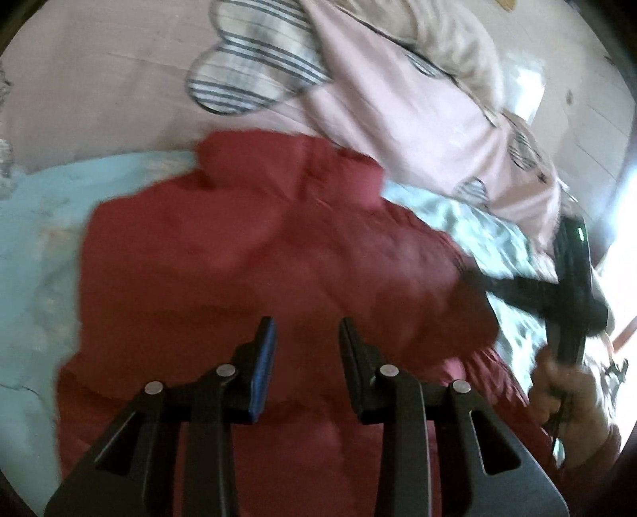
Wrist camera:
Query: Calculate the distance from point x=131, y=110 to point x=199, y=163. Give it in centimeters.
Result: Close to 14.8 cm.
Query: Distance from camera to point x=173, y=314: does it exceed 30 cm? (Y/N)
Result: N
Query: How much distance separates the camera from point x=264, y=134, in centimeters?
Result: The camera is 27.1 cm from point x=264, y=134.
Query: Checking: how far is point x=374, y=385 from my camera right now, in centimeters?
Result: 7.2 cm, roughly.
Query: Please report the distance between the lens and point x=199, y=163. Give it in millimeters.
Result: Looks like 257 mm.
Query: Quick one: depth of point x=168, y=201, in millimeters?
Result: Roughly 231 mm from the viewpoint.
